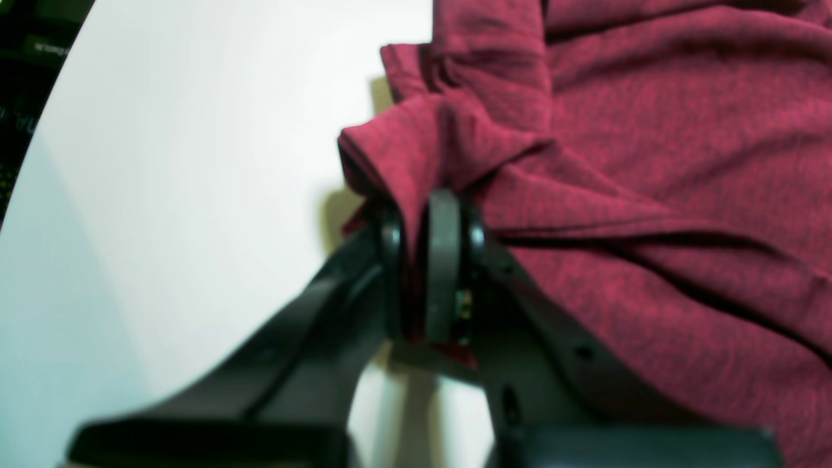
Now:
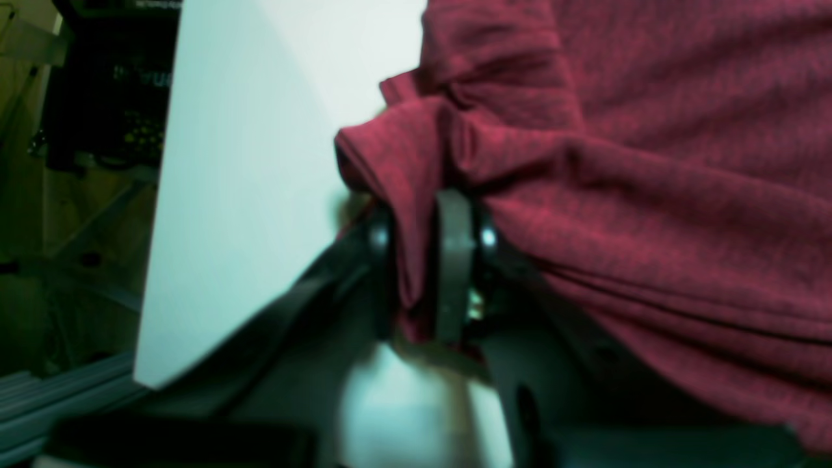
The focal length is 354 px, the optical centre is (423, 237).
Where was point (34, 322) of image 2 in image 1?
out of view
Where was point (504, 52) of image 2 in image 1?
moved
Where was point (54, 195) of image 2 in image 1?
out of view
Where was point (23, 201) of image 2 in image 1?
out of view
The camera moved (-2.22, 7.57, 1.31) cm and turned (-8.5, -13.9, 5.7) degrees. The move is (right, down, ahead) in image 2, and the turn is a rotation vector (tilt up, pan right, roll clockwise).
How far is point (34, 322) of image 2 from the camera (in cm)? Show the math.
Match in image 1: out of view, so can't triangulate
Depth ≈ 107.2 cm
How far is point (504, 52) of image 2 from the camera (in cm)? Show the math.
Match in image 1: it moved, so can't triangulate
Depth ≈ 10.9 cm
